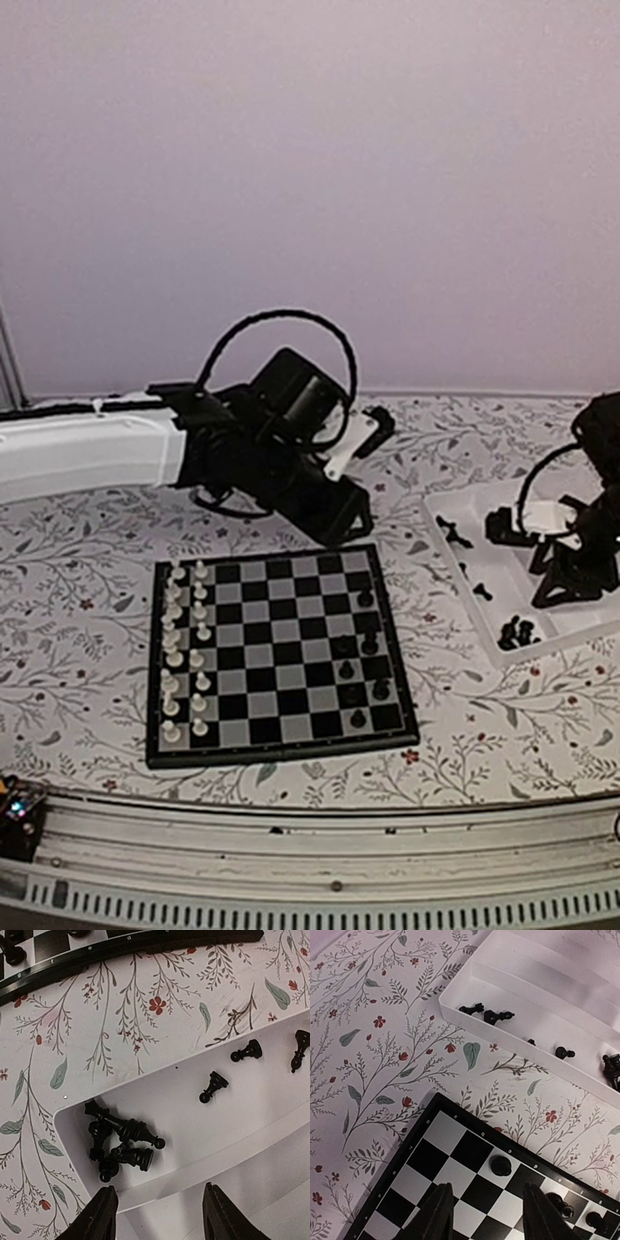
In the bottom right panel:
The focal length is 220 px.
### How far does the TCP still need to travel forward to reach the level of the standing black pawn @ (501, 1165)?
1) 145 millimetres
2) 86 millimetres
2

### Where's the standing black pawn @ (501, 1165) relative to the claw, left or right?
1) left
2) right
2

